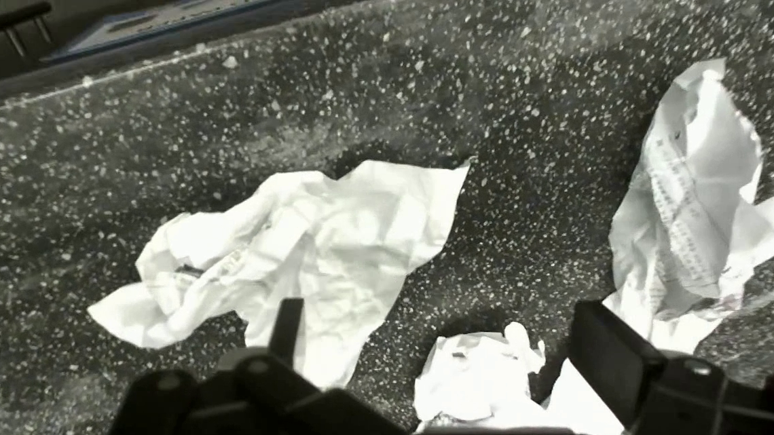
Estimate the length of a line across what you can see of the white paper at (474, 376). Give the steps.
Actual span ≈ 6.4 cm
Endpoints: (416, 379), (527, 374)
Span in pixels = √((527 − 416)² + (379 − 374)²) = 111 px
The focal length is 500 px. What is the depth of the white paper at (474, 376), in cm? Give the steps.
Distance = focal length × actual span ÷ span in pixels = 500 × 6.4 ÷ 111 = 28.8 cm
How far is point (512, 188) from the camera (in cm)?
25.5
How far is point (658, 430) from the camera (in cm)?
8.7
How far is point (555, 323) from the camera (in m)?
0.31
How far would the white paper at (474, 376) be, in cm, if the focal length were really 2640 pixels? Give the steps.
Distance = focal length × actual span ÷ span in pixels = 2640 × 6.4 ÷ 111 = 152.2 cm
